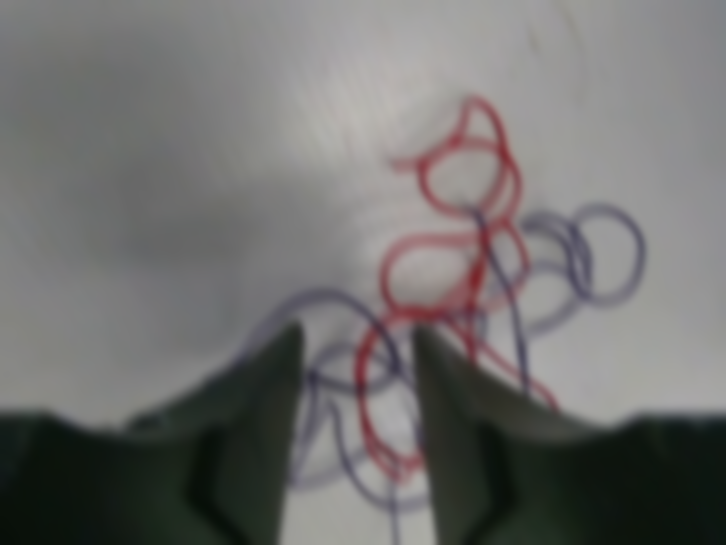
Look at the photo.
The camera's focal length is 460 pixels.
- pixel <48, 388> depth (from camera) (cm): 16
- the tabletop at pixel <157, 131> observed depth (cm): 15
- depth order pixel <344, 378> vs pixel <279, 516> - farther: pixel <344, 378>
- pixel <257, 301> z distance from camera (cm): 17
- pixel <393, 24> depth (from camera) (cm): 15
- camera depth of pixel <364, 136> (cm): 16
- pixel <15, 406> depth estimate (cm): 16
